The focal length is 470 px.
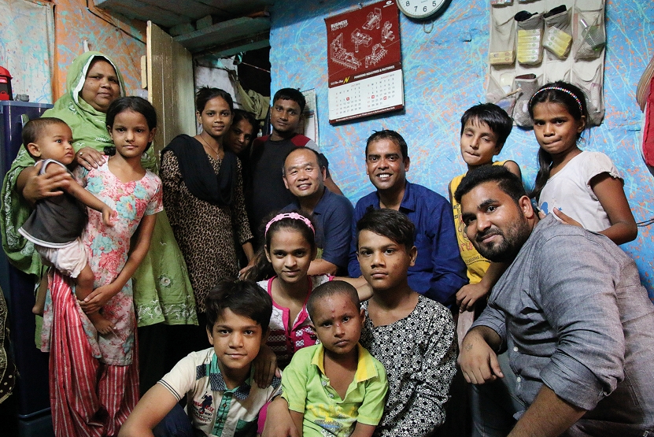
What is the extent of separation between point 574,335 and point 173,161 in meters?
2.24

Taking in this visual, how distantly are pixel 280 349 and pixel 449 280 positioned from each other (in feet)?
2.83

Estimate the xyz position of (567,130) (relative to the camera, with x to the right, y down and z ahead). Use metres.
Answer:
(1.10, -0.40, 2.13)

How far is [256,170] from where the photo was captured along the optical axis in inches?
127

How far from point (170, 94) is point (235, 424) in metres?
2.86

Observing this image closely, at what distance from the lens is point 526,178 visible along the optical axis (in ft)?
9.19

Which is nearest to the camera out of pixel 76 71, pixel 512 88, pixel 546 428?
pixel 546 428

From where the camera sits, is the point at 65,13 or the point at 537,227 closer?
the point at 537,227

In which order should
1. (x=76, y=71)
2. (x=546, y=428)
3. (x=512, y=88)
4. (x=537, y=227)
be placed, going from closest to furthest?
(x=546, y=428) → (x=537, y=227) → (x=76, y=71) → (x=512, y=88)

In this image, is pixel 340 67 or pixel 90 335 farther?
pixel 340 67

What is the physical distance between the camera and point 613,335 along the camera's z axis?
3.94ft

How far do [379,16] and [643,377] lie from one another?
9.09 feet

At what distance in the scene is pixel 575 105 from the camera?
7.03 ft

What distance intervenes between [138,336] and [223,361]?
1.01 m

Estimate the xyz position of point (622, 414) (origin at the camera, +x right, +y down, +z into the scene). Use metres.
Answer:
(0.86, 0.57, 1.35)

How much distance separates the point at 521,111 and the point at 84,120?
2398mm

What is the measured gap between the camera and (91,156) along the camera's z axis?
221cm

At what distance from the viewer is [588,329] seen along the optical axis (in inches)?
48.0

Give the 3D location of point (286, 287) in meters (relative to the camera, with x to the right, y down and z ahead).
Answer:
(-0.19, 0.32, 2.14)

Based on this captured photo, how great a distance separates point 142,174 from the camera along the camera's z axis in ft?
7.54

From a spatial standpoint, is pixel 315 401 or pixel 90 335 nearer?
pixel 315 401

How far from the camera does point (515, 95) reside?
2.78 meters

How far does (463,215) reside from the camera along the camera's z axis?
1.65 metres
